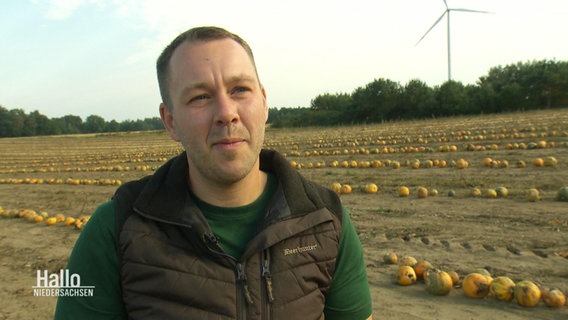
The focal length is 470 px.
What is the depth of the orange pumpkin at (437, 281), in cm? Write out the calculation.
Endpoints: (425, 282), (453, 282)
Physical size: about 26.8 cm
Size in the image = 453 - 425 = 28 px
Depth = focal length * physical size / size in the image = 470 * 26.8 / 28 = 449.9 cm
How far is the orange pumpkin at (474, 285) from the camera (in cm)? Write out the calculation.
Endpoints: (461, 283), (490, 283)
Physical size: about 26.7 cm
Size in the image = 490 - 461 = 29 px
Depth = focal length * physical size / size in the image = 470 * 26.7 / 29 = 432.7 cm
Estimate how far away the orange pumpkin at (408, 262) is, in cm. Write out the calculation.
Endpoints: (399, 260), (417, 261)
Physical size: about 19.9 cm
Size in the image = sqrt((417 - 399)^2 + (261 - 260)^2) = 18 px
Depth = focal length * physical size / size in the image = 470 * 19.9 / 18 = 519.6 cm
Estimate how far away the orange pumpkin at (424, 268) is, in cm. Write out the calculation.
Endpoints: (430, 263), (417, 277)
Physical size: about 19.7 cm
Size in the image = sqrt((430 - 417)^2 + (277 - 263)^2) = 19 px
Depth = focal length * physical size / size in the image = 470 * 19.7 / 19 = 487.3 cm
